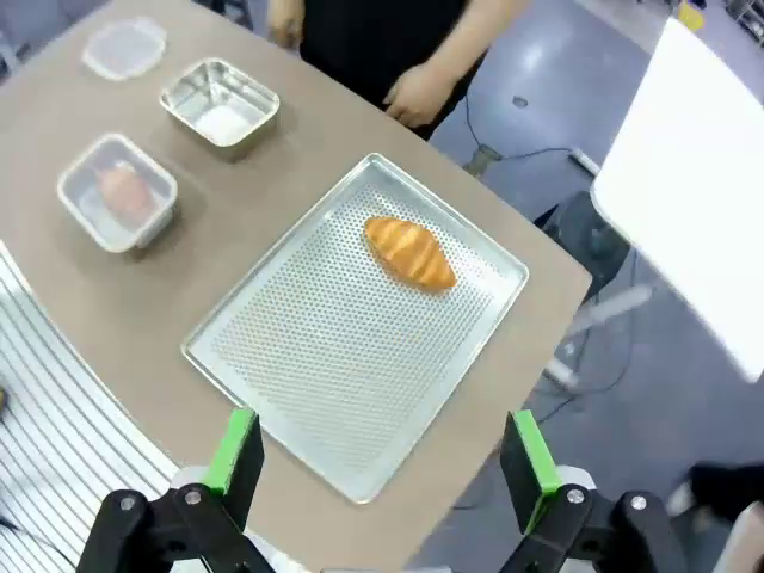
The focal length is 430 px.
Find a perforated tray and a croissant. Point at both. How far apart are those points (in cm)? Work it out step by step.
Perforated tray: at (312, 395), depth ~ 52.8 cm
Croissant: at (408, 251), depth ~ 55.9 cm
Offset across the image ~ 22.0 cm
Depth offset = 55.9 - 52.8 = 3.1 cm
Distance = sqrt(offset across the image**2 + depth offset**2) = sqrt(22.0**2 + 3.1**2) = 22.2 cm
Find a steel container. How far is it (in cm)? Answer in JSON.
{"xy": [221, 106], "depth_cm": 64.0}
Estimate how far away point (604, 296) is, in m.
1.65
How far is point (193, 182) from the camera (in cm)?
58.9
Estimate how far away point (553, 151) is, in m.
1.89
